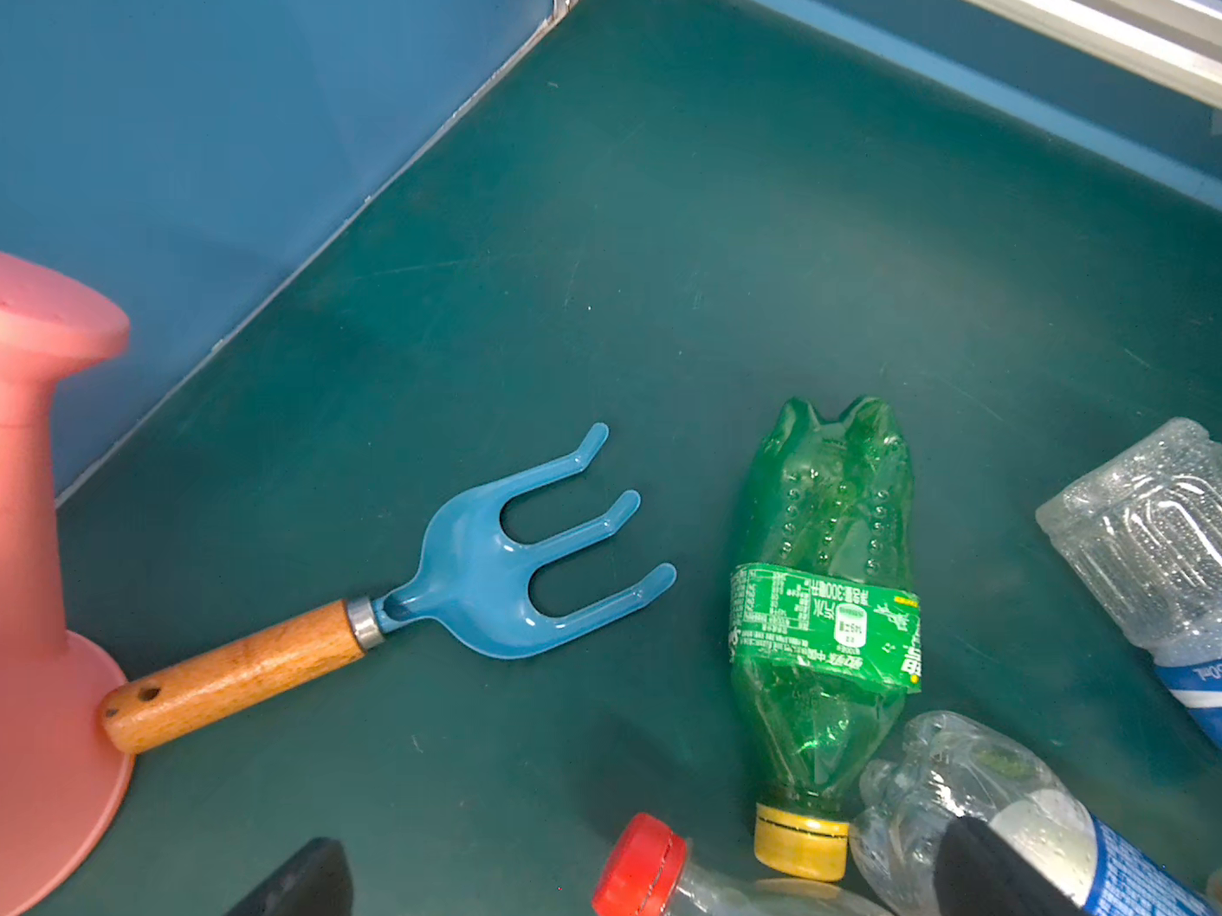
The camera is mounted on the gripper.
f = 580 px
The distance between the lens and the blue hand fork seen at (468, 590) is 9 in.
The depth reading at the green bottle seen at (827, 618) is 8 in.
